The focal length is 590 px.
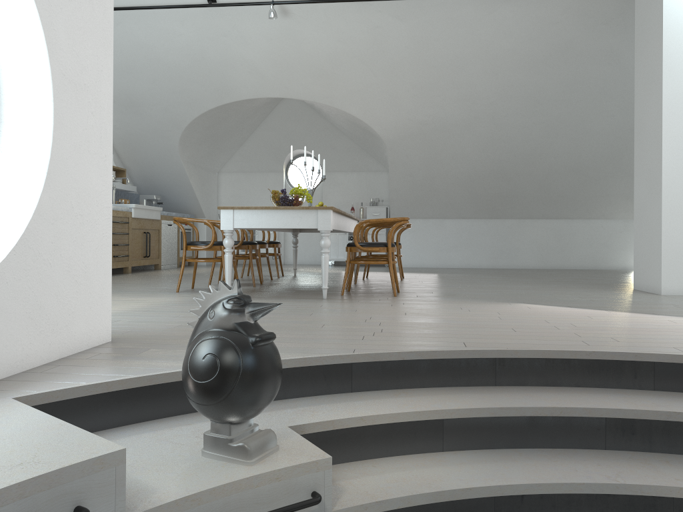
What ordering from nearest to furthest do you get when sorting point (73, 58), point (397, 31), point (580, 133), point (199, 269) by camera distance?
point (73, 58) → point (397, 31) → point (580, 133) → point (199, 269)

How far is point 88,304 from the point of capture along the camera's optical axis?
2.76 m

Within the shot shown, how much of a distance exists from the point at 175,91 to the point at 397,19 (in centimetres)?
352

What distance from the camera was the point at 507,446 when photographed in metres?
2.45

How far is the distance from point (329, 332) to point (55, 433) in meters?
1.86

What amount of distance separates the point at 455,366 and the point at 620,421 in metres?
0.72

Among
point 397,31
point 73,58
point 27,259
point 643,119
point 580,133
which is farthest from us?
point 580,133

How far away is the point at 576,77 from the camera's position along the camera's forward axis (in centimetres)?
825

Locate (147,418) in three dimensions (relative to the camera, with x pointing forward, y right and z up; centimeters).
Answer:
(223, -73, -68)

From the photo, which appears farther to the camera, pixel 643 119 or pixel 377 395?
pixel 643 119

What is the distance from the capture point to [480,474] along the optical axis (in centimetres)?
219

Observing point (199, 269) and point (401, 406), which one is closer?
point (401, 406)

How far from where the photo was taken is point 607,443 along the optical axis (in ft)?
8.03

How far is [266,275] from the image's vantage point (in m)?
8.32

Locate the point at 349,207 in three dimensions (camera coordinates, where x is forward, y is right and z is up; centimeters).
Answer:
(1188, 15, 63)

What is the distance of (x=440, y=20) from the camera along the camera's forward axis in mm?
7675

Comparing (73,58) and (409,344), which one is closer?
(73,58)

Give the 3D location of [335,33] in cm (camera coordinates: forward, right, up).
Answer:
(794, -9, 276)

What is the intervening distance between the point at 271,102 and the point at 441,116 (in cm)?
313

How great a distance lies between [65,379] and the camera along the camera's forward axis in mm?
2169

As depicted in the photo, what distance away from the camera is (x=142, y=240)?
9040mm

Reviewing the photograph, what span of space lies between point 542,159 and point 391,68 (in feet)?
10.0

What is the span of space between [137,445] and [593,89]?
26.9 ft
